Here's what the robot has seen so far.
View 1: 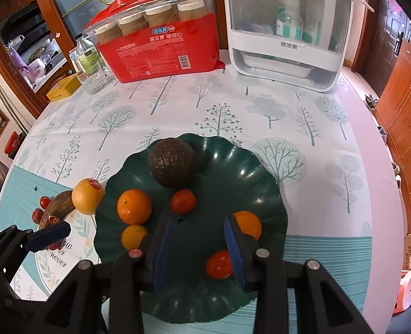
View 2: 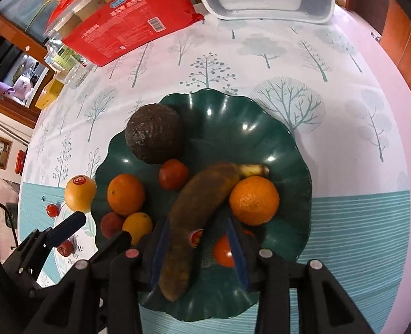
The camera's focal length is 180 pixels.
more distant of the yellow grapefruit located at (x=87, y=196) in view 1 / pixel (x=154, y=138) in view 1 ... Pixel (x=154, y=138) in view 1
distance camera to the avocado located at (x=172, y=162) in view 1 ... 19.4 cm
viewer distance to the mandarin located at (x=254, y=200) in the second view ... 12.6 cm
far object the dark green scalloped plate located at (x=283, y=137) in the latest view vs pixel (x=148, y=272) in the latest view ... The dark green scalloped plate located at (x=283, y=137) in the latest view
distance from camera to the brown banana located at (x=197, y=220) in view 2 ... 13.4 cm
